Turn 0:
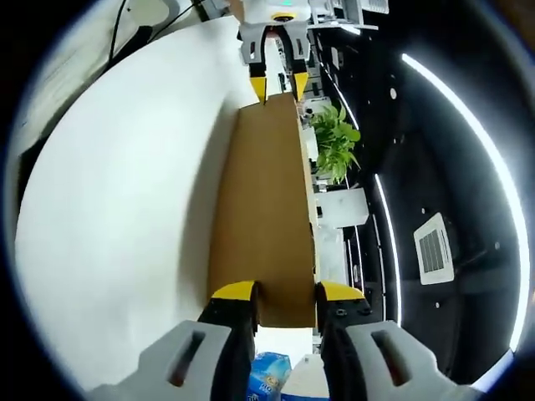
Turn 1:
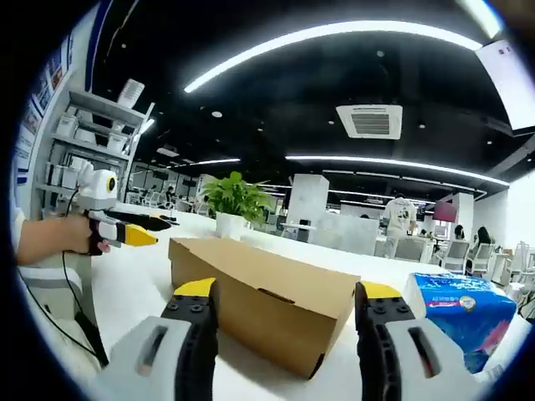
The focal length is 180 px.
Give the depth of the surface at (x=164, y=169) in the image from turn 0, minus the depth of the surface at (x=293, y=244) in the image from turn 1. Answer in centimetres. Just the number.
-96.1

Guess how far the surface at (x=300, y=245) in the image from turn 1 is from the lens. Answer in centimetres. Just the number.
108.1

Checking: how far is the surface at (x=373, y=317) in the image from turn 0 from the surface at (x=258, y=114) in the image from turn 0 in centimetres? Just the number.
25.0

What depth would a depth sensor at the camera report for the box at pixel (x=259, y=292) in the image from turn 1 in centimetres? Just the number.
15.3

